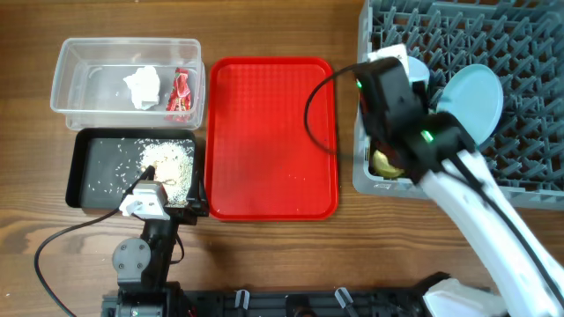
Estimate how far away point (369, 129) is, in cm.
64.2
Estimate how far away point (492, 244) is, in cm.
41.8
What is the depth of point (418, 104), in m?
0.50
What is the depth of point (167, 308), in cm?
63.7
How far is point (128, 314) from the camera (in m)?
0.62
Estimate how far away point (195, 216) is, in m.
0.73
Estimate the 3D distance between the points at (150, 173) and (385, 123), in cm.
45.2
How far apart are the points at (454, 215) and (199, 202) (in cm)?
40.7
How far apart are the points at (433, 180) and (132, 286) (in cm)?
43.6
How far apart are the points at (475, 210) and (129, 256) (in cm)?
46.7
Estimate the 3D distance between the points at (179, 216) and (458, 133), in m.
0.45
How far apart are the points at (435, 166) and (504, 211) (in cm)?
8.3
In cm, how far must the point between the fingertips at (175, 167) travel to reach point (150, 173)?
5.0
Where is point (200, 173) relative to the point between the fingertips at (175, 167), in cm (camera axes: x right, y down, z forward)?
5.0, 0.9, -1.8
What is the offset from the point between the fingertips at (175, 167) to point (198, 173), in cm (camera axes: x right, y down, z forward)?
4.8, 0.9, -2.5
